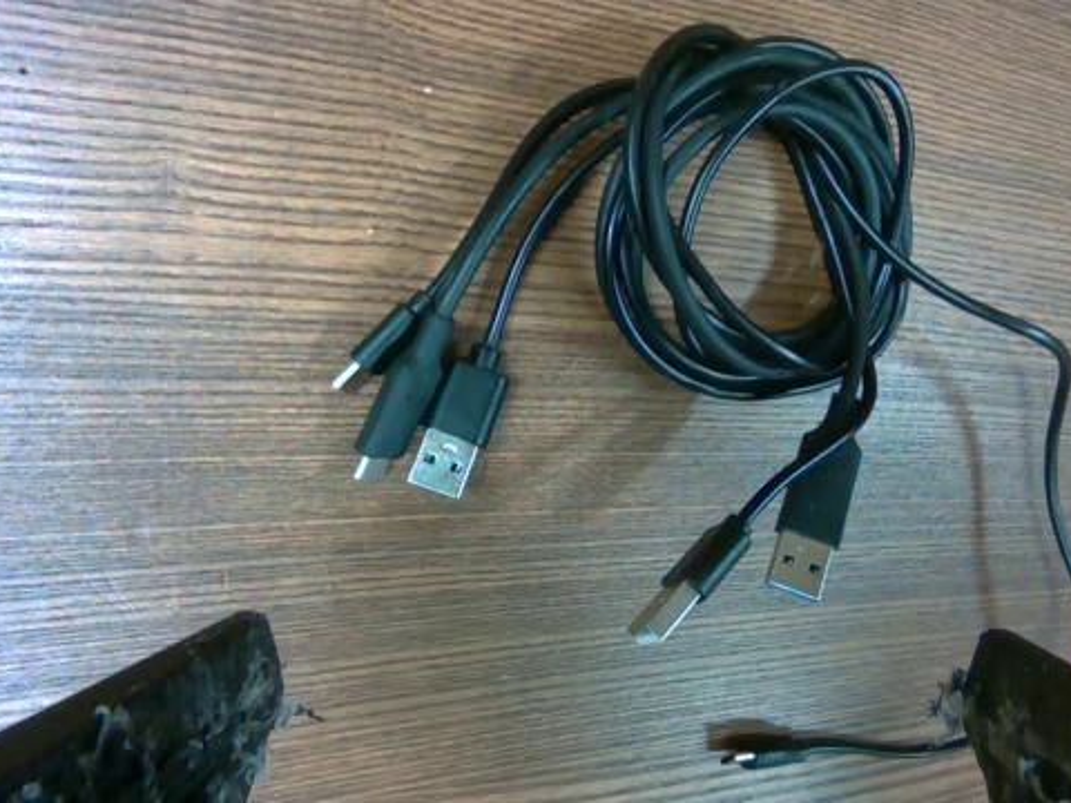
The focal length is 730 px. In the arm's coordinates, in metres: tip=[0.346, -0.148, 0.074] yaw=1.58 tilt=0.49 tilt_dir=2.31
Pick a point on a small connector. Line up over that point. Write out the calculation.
Small connector: pixel (460, 422)
Spot straight below the gripper: (497, 495)
Gap right in the image: about -0.011 m
Gap up in the image: about 0.020 m
Image right, in the arm's axes = (cos(yaw), sin(yaw)) = (cos(1.58), sin(1.58)) = (-0.009, 1.000)
Image up, in the arm's axes = (-sin(yaw), cos(yaw)) = (-1.000, -0.009)
Move = gap right * image right + gap up * image up = -0.011 * (-0.009, 1.000) + 0.020 * (-1.000, -0.009) = (-0.020, -0.011) m
New position = tip + move = (0.346, -0.148) + (-0.020, -0.011) = (0.326, -0.159) m
Distance to move = sqrt((-0.020)^2 + (-0.011)^2) = 0.023 m
Lined up to begin with (within 0.02 m)? 0.023 >= 0.02, so no
